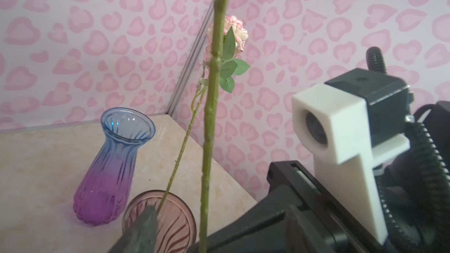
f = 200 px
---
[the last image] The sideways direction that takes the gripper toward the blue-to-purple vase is left.
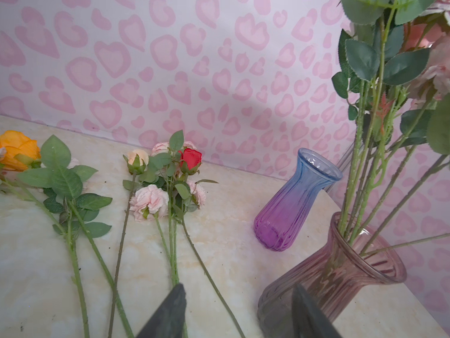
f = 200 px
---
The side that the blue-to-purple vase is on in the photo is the right.
